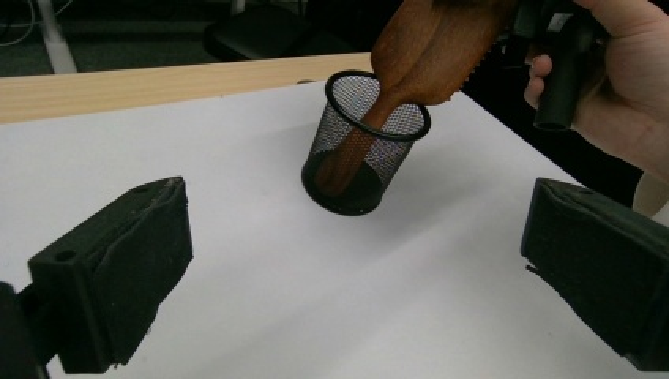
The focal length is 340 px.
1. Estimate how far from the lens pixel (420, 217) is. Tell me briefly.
Estimated at 344 mm.
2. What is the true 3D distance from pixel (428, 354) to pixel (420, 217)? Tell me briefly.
Just about 134 mm.
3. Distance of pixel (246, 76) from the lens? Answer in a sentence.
That's 462 mm.
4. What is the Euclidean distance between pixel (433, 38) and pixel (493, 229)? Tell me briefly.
About 207 mm, straight-line.
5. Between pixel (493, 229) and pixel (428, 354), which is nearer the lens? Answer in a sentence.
I'd say pixel (428, 354).
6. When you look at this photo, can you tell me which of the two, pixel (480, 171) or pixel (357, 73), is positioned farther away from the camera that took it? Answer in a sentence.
The farther one is pixel (480, 171).
